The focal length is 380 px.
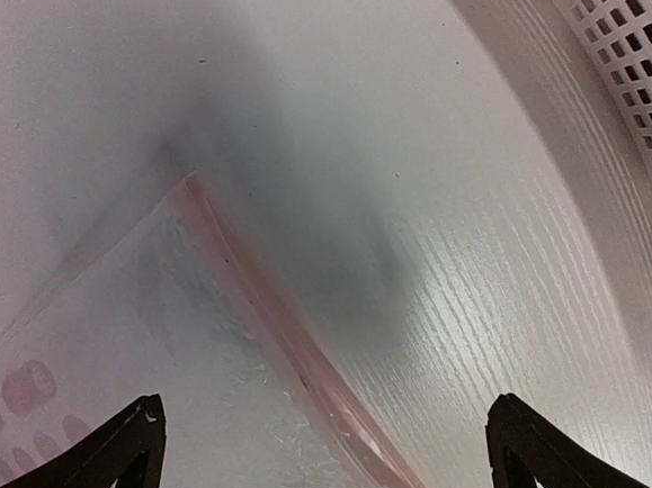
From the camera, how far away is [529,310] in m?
0.15

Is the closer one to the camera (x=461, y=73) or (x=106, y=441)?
(x=106, y=441)

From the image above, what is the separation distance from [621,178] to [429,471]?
6.78 inches

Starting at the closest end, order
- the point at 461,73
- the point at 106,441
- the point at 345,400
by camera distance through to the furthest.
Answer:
the point at 106,441
the point at 461,73
the point at 345,400

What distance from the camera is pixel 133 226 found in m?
0.16

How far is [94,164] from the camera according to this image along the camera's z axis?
0.15 meters

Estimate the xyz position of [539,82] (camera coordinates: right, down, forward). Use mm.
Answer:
(95, -70, 140)

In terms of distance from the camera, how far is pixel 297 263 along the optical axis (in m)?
0.16

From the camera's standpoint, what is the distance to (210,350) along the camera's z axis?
163mm

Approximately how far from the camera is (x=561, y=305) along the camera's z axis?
0.15 metres

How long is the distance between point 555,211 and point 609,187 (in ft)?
0.11

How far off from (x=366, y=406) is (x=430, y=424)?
0.108ft

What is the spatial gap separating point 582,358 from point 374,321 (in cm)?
11.0

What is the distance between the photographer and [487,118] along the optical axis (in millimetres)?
144

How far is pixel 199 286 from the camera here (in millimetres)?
159

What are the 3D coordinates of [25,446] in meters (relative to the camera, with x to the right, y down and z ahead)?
(-0.209, 0.145, 0.184)

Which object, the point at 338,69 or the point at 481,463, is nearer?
the point at 338,69

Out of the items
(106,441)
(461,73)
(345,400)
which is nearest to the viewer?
(106,441)

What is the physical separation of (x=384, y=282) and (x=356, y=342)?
0.03 m

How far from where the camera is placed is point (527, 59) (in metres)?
0.14

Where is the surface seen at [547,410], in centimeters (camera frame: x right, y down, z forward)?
(11.3, 8.6, 16.0)

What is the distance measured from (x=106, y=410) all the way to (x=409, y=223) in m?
0.18
